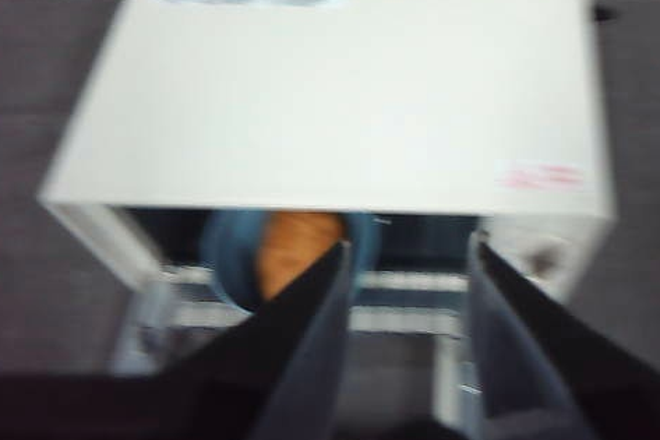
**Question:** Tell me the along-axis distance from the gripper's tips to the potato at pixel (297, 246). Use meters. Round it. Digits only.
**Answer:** 0.27

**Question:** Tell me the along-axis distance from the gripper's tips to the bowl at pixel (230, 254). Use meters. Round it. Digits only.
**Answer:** 0.29

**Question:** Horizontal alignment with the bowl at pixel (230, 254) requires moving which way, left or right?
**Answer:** left

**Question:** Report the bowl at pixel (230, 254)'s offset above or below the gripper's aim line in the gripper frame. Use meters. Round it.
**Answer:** down: 0.18

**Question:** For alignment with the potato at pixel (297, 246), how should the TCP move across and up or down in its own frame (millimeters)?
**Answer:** left: 83, down: 163

